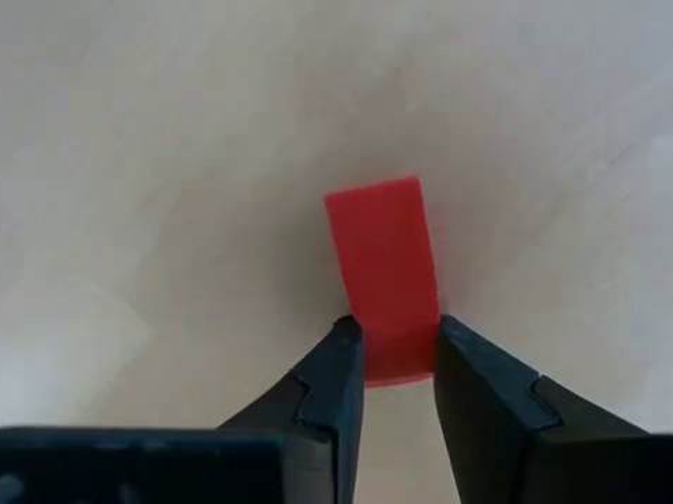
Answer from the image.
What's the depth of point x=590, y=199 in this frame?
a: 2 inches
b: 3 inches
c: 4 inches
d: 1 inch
c: 4 inches
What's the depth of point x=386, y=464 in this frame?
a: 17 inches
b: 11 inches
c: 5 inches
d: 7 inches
c: 5 inches
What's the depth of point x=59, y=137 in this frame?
4 inches
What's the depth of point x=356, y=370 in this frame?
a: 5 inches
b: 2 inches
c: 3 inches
c: 3 inches
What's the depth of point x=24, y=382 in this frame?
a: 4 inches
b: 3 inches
a: 4 inches
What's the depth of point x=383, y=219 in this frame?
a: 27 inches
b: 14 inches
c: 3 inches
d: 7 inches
c: 3 inches
